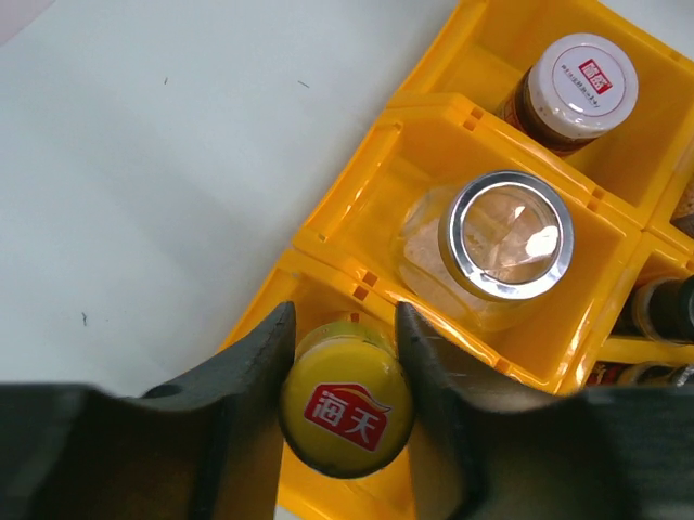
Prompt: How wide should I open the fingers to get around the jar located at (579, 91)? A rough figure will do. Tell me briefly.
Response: Edge to edge, the jar located at (579, 91) spans 0.06 meters.

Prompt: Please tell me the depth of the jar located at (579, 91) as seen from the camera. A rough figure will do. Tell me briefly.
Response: In camera coordinates, the jar located at (579, 91) has a depth of 0.24 meters.

